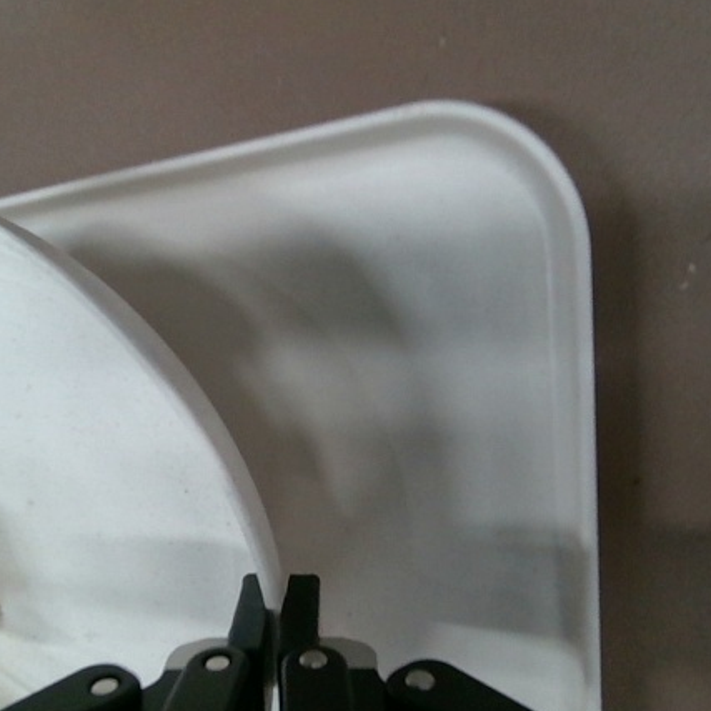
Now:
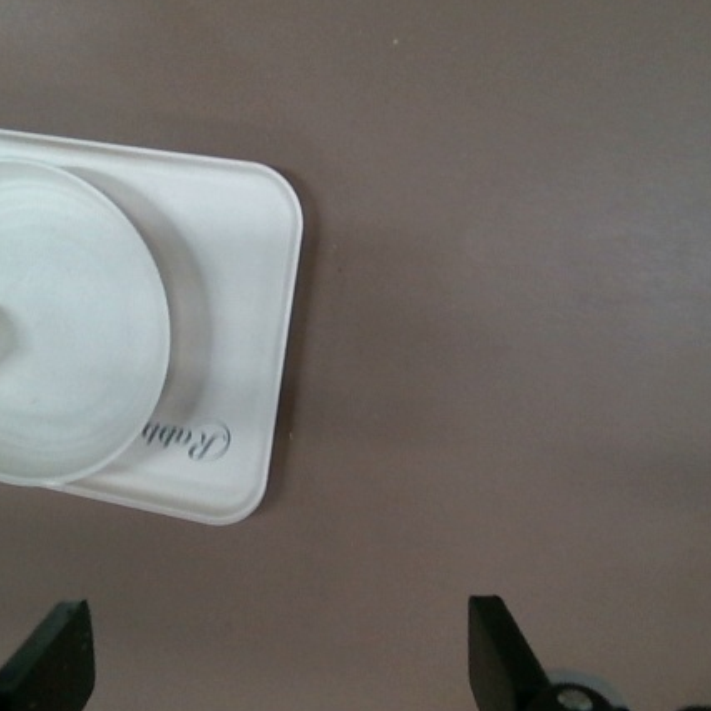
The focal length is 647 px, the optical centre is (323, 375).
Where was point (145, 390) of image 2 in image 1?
hidden
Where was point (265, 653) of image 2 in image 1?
out of view
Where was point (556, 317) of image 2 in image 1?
out of view
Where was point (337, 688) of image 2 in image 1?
out of view
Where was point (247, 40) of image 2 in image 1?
out of view
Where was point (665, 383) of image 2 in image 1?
out of view
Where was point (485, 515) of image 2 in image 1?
out of view
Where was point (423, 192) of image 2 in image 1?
out of view
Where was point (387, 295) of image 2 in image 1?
out of view
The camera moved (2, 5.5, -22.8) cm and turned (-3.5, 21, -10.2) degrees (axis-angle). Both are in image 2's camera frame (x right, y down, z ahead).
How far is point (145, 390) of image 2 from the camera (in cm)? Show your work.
Same point in image 1: hidden, so can't triangulate
Estimated depth ≈ 41.3 cm
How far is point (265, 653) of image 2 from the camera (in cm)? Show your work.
Same point in image 1: out of view, so can't triangulate
Estimated depth ≈ 43.4 cm
